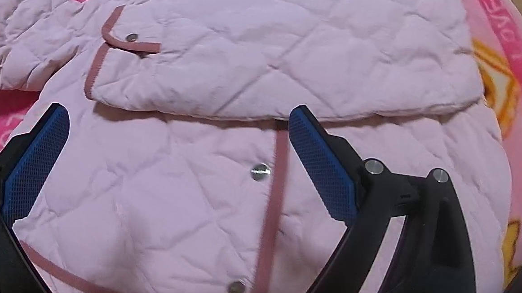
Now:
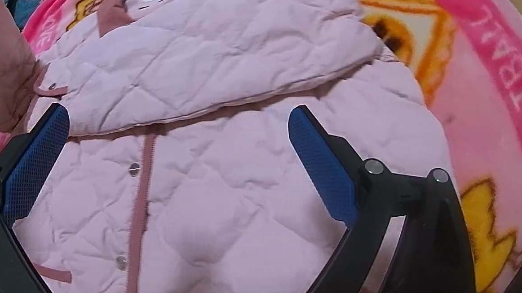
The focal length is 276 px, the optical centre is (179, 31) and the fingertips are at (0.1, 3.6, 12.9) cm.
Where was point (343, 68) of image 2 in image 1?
[466, 102]
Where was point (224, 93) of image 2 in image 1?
[384, 102]
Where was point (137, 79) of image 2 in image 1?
[279, 61]
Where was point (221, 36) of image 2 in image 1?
[372, 38]
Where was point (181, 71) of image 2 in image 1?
[338, 65]
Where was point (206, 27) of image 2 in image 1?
[355, 23]
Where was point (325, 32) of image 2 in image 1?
[452, 65]
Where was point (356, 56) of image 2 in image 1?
[474, 94]
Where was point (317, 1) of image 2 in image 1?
[450, 33]
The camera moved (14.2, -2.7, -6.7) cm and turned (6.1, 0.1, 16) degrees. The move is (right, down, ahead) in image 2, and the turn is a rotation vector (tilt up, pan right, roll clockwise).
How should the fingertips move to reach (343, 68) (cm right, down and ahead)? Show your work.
Same point in image 1: (466, 102)
Lens distortion: too large to triangulate
Depth ≈ 21.0 cm
Right of the camera ≈ 14.4 cm
Down from the camera ≈ 3.2 cm
Offset = (right, down, depth) − fingertips = (14.4, 3.2, 21.0) − (0.1, 3.6, 12.9) = (14.3, -0.4, 8.1) cm
Would closing now pinch that exact spot? no
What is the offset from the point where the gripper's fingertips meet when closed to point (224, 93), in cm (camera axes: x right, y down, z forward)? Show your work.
Same point in image 1: (384, 102)
Lens distortion: too large to triangulate
Depth ≈ 24.3 cm
Right of the camera ≈ 4.1 cm
Down from the camera ≈ 5.6 cm
Offset = (right, down, depth) − fingertips = (4.1, 5.6, 24.3) − (0.1, 3.6, 12.9) = (4.0, 2.0, 11.4) cm
Would closing now pinch that exact spot? no
